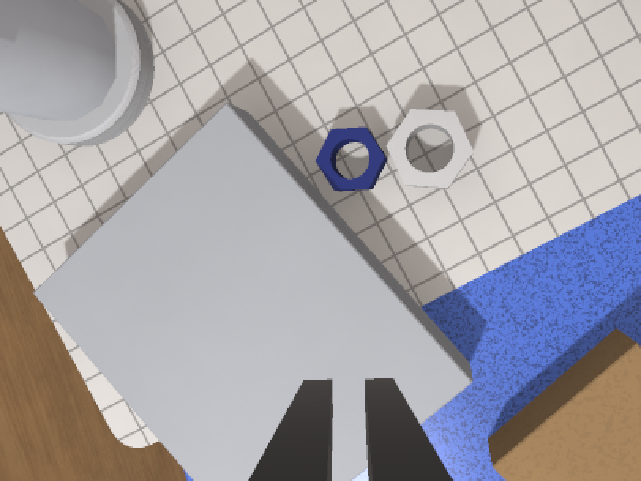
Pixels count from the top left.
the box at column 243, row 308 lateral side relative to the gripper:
Left
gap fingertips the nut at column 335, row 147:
0.228 m
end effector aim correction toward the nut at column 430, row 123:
Right by 0.043 m; up by 0.029 m
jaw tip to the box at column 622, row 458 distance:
0.230 m
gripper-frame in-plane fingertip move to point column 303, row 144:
Left by 0.023 m; up by 0.015 m
